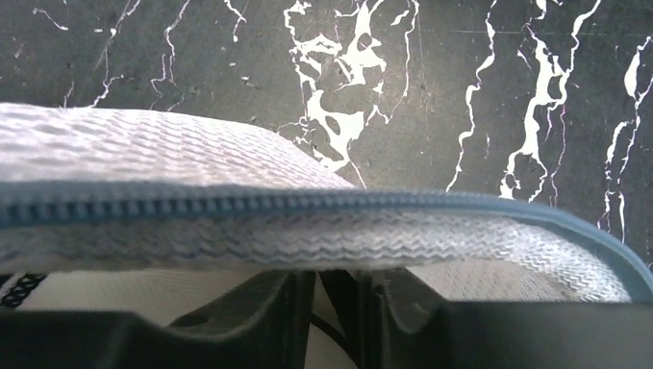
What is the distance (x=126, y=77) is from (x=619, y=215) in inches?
9.89

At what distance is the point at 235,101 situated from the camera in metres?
0.18

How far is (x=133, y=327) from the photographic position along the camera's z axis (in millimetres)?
34

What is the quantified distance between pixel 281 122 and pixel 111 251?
0.10m

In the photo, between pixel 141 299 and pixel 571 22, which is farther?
pixel 571 22

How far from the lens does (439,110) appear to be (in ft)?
0.65

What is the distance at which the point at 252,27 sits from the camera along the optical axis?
0.19 m

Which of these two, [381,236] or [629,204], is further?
[629,204]

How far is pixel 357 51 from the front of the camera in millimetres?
194

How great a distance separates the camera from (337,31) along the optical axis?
193mm

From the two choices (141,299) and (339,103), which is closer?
(141,299)

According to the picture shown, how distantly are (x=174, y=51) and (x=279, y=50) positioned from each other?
4.3 cm

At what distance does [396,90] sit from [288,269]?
12.0 centimetres

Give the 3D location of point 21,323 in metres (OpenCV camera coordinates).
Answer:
(-0.024, 0.011, 0.034)

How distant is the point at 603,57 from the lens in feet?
0.72

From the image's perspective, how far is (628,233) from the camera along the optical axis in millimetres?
214

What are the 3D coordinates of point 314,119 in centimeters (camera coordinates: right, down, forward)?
(-0.5, -2.9, 18.8)
